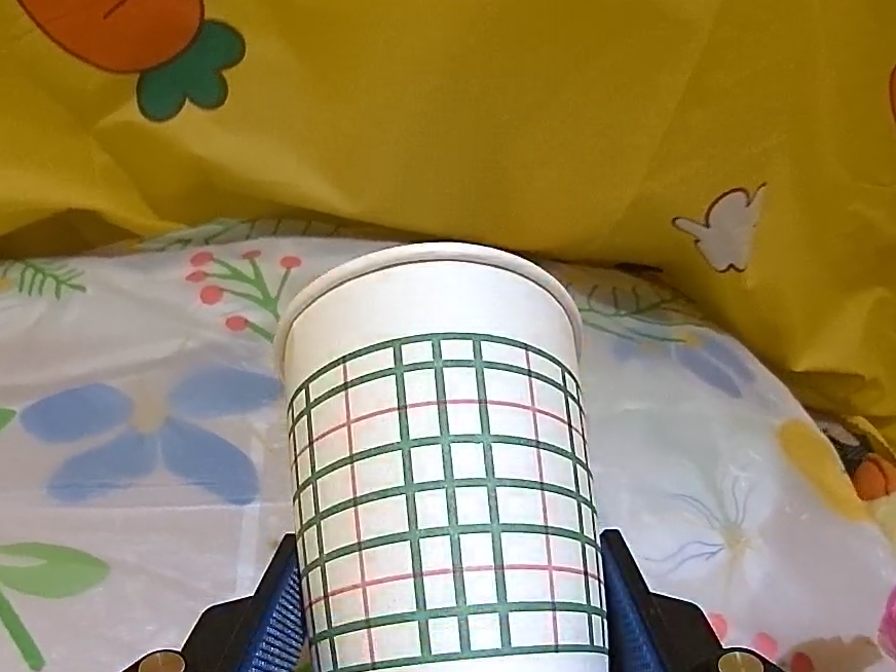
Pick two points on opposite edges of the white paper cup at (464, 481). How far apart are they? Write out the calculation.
Physical size ≈ 5.0 cm
Endpoints: (296, 498), (588, 469)
Size in the image = √((588 − 296)² + (498 − 469)²) = 293 px
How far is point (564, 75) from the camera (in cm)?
24.5
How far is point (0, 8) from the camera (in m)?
0.200
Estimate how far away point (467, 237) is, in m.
0.335
